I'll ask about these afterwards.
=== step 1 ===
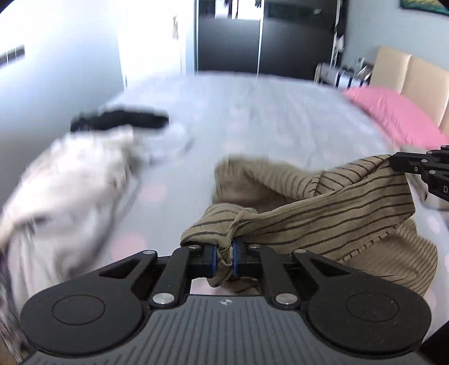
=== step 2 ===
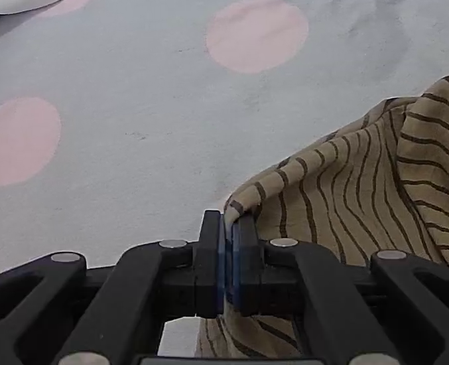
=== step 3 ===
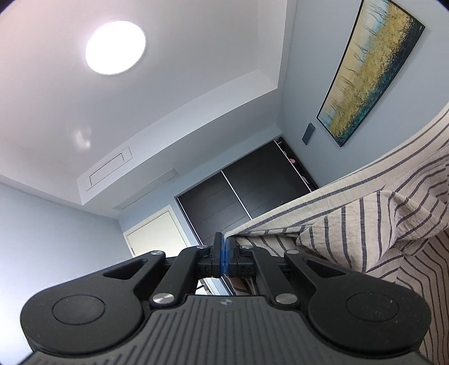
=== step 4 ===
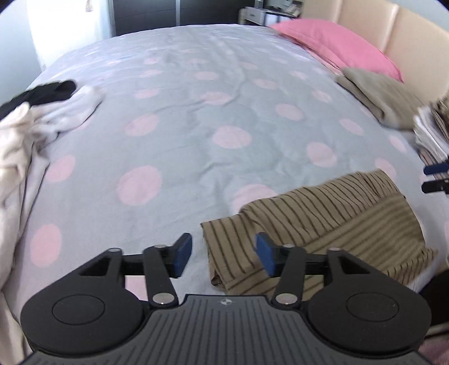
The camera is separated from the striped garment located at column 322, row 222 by 24 cm.
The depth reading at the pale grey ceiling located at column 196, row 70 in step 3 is 182 cm.
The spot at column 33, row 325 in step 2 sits 7 cm from the camera.
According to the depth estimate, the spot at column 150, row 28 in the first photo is 172 cm from the camera.
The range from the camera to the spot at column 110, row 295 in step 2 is 8 cm.
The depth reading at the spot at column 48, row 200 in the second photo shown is 29 cm.
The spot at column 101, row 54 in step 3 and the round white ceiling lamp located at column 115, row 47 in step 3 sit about 12 cm from each other.
